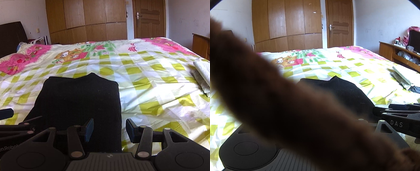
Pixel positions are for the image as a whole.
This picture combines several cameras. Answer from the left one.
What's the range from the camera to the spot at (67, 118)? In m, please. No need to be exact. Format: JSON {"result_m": 0.20}
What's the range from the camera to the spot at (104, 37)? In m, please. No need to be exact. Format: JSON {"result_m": 2.31}
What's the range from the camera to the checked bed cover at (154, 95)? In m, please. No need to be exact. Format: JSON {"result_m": 0.31}
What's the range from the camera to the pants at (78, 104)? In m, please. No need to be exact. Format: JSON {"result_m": 0.23}
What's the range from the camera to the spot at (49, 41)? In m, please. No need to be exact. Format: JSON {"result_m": 2.23}
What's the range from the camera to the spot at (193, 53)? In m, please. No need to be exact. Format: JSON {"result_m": 0.72}
